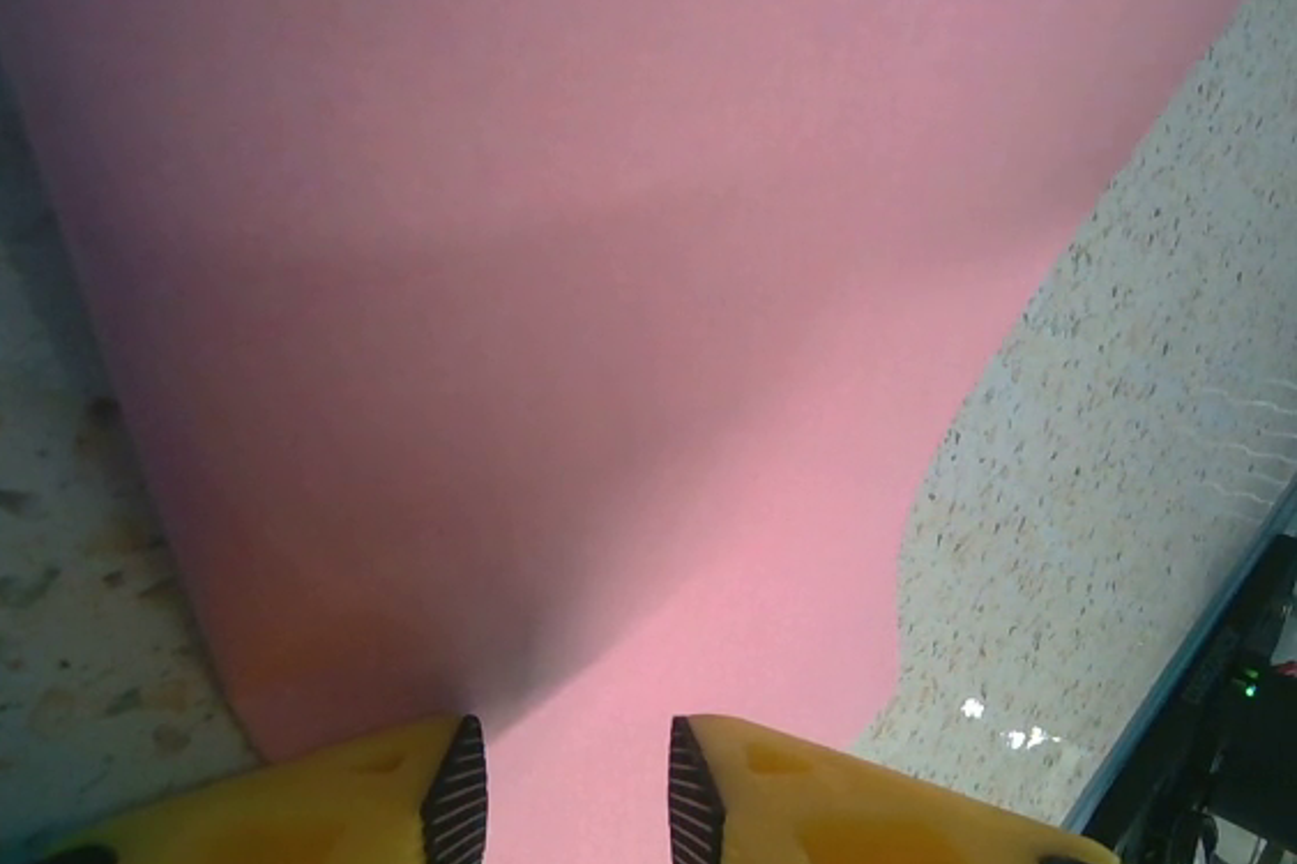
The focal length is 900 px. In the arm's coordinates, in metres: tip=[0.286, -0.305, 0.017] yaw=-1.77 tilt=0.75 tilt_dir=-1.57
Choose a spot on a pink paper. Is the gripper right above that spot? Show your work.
Pink paper: pixel (563, 245)
Going straight down, the gripper lands at: (521, 719)
Gap right in the image ≈ 0.005 m
Gap up in the image ≈ 0.051 m
Image right, in the arm's axes = (cos(yaw), sin(yaw)) = (cos(-1.77), sin(-1.77)) = (-0.198, -0.980)
Image up, in the arm's axes = (-sin(yaw), cos(yaw)) = (0.980, -0.198)
Move = gap right × image right + gap up × image up = 0.005 × (-0.198, -0.980) + 0.051 × (0.980, -0.198) = (0.049, -0.015) m
New position = tip + move = (0.286, -0.305) + (0.049, -0.015) = (0.335, -0.320) m
Length of the move = √(0.049² + (-0.015)²) = 0.051 m
Lined up (within 0.02 m)? 0.051 ≥ 0.02, so no
